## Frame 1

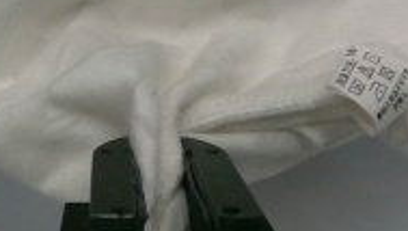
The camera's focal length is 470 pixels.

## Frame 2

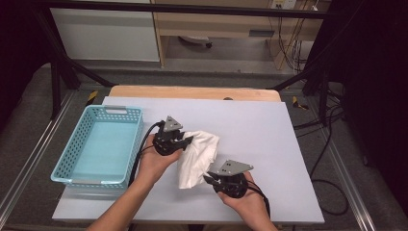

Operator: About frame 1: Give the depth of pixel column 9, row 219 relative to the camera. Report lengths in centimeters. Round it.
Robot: roughly 16 centimetres
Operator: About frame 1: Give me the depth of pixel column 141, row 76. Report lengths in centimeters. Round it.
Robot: roughly 11 centimetres
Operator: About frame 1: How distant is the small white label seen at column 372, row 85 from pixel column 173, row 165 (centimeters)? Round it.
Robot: roughly 5 centimetres
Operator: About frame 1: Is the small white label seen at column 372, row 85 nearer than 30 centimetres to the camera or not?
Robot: yes
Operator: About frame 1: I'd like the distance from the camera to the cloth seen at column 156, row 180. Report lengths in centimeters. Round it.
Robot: roughly 9 centimetres
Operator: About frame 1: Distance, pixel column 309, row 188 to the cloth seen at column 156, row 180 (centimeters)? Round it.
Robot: roughly 11 centimetres
